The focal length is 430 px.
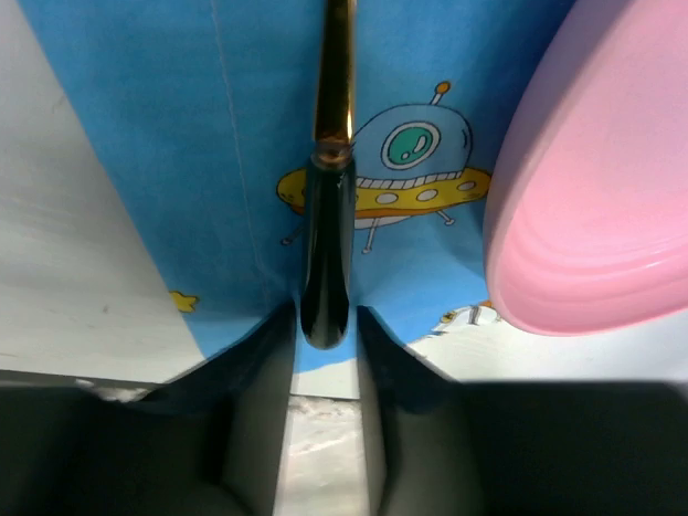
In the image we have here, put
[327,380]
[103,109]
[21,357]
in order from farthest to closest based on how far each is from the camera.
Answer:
[327,380]
[21,357]
[103,109]

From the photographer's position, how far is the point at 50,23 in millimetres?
63

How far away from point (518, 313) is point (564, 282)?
0.033m

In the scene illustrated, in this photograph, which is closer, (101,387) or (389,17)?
(389,17)

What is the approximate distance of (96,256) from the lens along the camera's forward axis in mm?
104

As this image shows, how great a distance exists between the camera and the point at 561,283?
16.4 cm

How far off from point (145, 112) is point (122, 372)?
4.33 inches

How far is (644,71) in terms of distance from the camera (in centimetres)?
9.7

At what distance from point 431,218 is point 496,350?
0.152 m

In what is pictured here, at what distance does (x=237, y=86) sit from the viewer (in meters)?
0.079

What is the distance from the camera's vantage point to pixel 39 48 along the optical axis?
0.214 ft

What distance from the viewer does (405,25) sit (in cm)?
7.8

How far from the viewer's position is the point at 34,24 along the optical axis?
2.47 inches

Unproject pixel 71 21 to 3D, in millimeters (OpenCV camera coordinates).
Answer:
(-41, -35, 64)

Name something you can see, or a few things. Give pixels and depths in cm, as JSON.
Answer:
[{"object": "utensil", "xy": [327, 244], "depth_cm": 11.0}]

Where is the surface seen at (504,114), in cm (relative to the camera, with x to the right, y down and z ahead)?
(3.8, -3.4, 10.1)

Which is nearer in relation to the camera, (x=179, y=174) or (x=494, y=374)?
(x=179, y=174)

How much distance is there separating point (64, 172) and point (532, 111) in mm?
92
